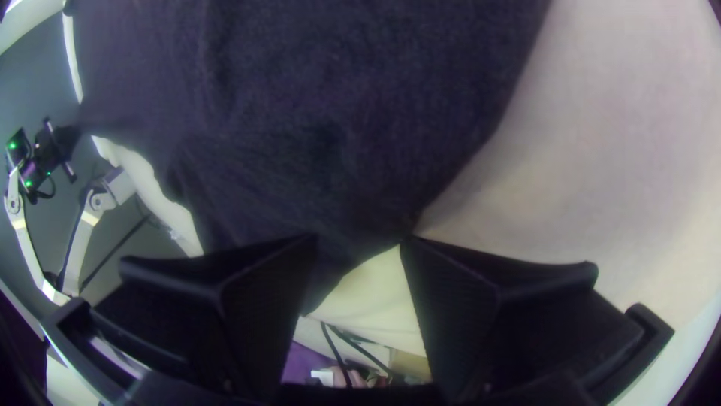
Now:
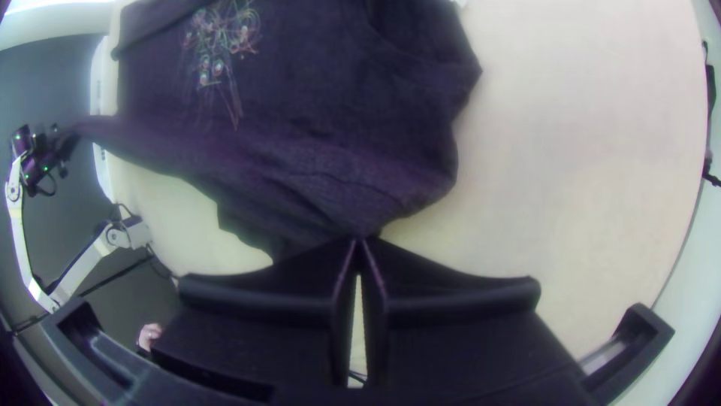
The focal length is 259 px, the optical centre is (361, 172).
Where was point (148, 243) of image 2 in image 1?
[135, 195]
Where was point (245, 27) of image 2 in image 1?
out of view
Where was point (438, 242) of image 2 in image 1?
[524, 161]
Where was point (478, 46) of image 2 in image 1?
out of view
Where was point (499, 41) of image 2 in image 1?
out of view
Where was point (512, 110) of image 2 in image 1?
out of view
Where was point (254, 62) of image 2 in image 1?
out of view
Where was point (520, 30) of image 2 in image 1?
out of view
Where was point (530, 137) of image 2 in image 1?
out of view
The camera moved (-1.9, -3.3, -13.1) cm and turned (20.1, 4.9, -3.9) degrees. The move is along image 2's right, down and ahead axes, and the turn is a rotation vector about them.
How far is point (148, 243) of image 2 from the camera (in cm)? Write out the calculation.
Same point in image 1: (135, 195)
Lens distortion: too large to triangulate
Depth by eye ≈ 46.0 cm
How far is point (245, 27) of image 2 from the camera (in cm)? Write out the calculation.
Same point in image 1: out of view, so can't triangulate
Depth by eye ≈ 21.5 cm
